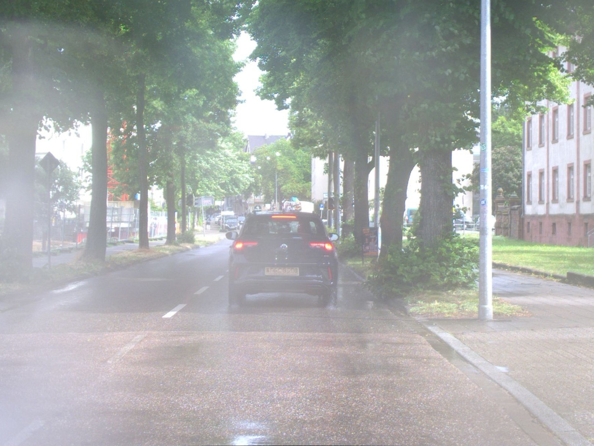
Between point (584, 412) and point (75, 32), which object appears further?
point (75, 32)

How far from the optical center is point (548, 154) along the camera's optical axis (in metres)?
75.8

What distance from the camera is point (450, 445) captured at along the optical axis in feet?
26.3

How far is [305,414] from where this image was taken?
9.07 m

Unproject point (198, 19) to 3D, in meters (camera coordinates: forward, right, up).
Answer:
(35.36, -2.74, 5.62)

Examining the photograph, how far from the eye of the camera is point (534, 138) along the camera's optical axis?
79.4m

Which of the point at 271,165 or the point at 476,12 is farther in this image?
the point at 476,12

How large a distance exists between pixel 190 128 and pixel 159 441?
5533cm

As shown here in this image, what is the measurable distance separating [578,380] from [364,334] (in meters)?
8.70

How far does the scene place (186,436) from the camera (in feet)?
27.4

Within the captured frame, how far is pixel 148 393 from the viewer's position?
401 inches

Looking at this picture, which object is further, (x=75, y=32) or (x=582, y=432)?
(x=75, y=32)

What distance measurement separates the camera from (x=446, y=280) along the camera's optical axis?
21361 millimetres

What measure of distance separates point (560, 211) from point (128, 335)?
6003cm

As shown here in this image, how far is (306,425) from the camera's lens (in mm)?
8898

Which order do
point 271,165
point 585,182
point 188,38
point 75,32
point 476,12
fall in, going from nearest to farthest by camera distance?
point 271,165 < point 476,12 < point 75,32 < point 188,38 < point 585,182

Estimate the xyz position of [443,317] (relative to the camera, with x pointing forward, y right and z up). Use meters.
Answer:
(17.94, 2.06, -1.32)

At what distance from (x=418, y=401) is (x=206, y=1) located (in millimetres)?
26394

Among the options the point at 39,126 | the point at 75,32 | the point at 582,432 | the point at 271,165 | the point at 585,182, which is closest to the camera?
the point at 582,432

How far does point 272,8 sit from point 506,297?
761 inches

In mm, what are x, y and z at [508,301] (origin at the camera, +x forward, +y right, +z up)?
(20120, 3347, -1236)

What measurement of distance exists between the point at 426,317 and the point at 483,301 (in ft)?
6.09

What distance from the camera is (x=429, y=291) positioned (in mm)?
21383
